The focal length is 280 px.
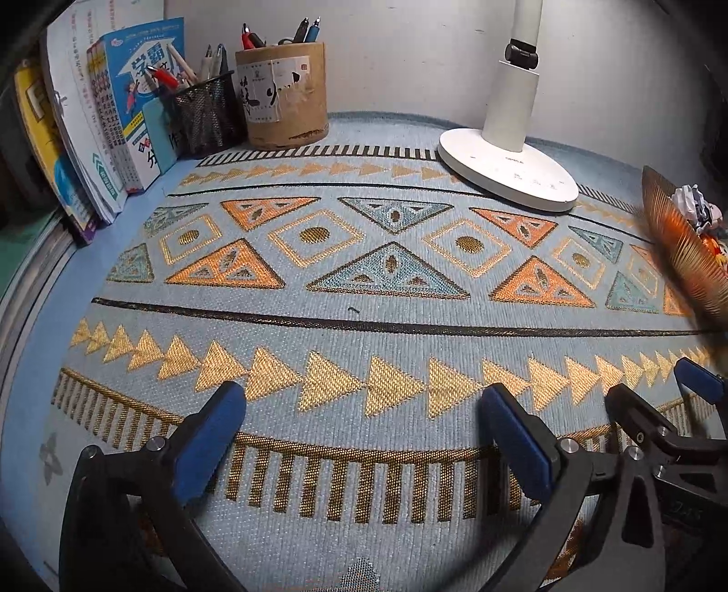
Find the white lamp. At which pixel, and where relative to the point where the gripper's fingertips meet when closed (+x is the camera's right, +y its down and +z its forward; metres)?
(508, 169), offset (0.137, -0.160, 0.082)

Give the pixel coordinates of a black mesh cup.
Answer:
(205, 114)

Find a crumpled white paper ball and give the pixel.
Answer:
(690, 201)

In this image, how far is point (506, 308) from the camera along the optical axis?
14.1 centimetres

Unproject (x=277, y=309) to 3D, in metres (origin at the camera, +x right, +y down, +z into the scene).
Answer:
(-0.043, 0.003, 0.141)

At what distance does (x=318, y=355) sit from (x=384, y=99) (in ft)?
1.08

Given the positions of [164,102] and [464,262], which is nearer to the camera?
[464,262]

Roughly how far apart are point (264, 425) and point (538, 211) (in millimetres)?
258

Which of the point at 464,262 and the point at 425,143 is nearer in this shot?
the point at 464,262

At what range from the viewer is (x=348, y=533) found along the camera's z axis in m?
0.08

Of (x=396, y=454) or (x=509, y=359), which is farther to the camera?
(x=509, y=359)

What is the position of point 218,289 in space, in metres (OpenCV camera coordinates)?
(-0.084, -0.008, 0.149)

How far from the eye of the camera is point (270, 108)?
0.727 ft

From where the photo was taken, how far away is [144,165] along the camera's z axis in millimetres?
223

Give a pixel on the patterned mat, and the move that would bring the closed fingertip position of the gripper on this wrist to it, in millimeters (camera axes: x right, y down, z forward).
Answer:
(364, 292), offset (2, -41, 17)

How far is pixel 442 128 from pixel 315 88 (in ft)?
0.57

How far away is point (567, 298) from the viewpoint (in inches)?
5.74

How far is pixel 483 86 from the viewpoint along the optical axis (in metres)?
0.25

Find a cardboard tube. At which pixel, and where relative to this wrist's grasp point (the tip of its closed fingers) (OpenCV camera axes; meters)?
(285,91), offset (-0.074, -0.243, 0.079)

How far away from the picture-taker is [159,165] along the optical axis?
0.25m

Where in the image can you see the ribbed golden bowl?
[683,246]

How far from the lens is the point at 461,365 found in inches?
4.82

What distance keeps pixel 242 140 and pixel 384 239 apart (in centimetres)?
26.5
